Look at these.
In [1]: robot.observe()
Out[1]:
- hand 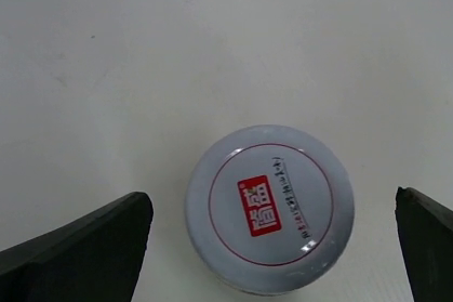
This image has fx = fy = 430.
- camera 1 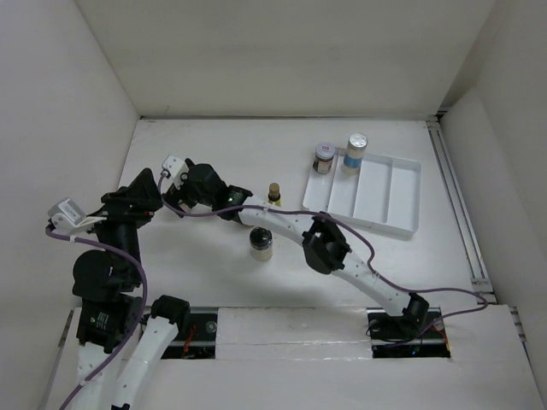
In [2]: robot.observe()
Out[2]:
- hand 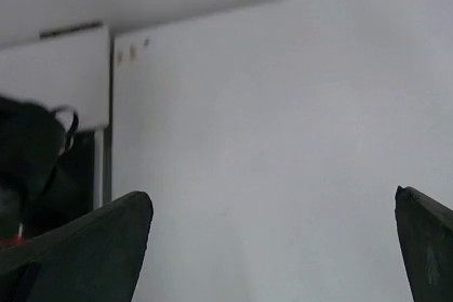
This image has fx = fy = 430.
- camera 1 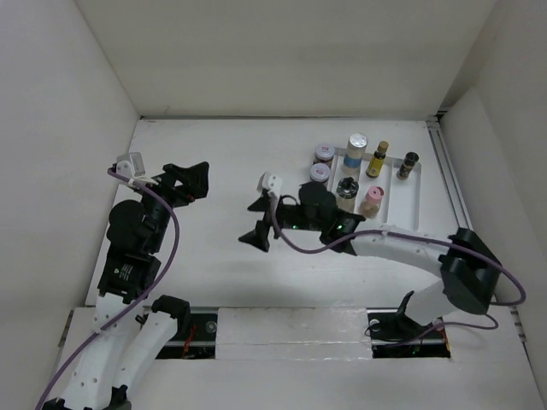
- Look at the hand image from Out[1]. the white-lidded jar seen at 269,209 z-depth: 148 mm.
